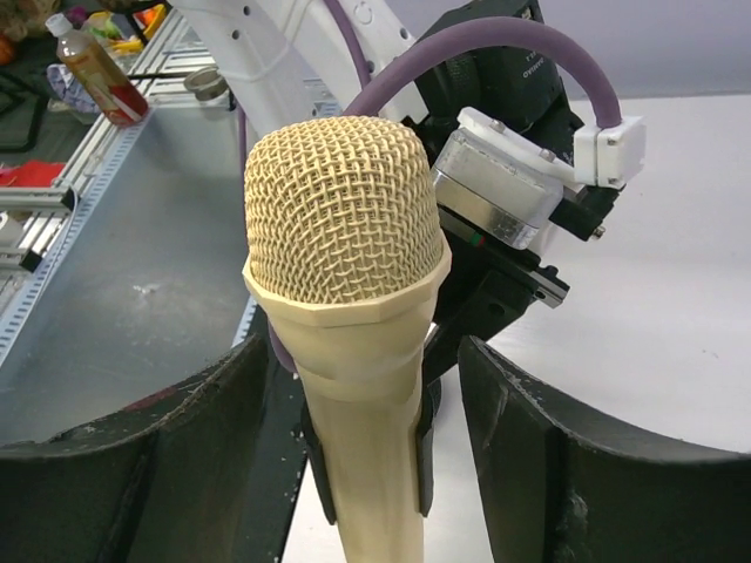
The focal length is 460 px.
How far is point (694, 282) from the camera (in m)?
0.477
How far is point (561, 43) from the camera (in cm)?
12.9
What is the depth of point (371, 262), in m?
0.096
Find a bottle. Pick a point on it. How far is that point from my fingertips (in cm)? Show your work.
Where the fingertips would meet: pixel (363, 347), depth ≈ 14.9 cm
Bottle: pixel (100, 76), depth ≈ 74.5 cm
Forward = object depth - fingertip depth = 74.5 - 14.9 = 59.6 cm
Right of the fingertips ≈ -44.7 cm
Down from the fingertips ≈ -36.2 cm
Distance = sqrt(forward^2 + right^2 + down^2) = sqrt(59.6^2 + (-44.7)^2 + (-36.2)^2) = 82.8 cm
